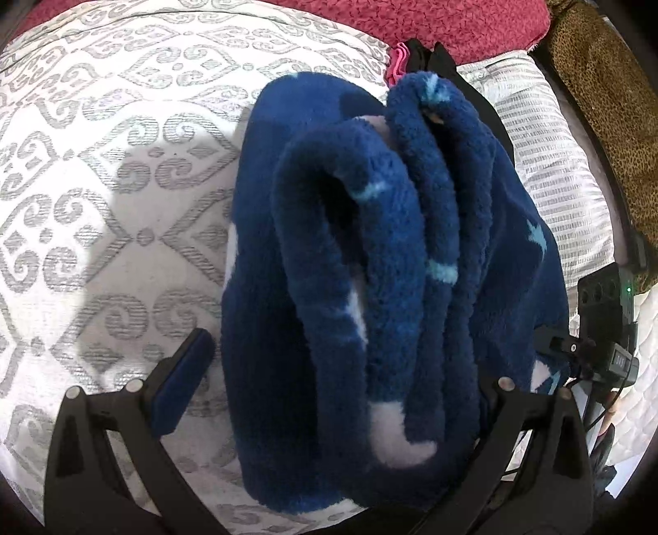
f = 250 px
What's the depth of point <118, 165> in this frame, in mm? about 101 millimeters
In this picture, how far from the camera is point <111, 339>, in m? about 0.084 meters
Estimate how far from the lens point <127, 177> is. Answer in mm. about 104 millimeters
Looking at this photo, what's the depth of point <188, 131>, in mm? about 126 millimeters
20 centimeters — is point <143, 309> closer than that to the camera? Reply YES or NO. YES
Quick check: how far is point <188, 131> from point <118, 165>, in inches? about 1.9 inches
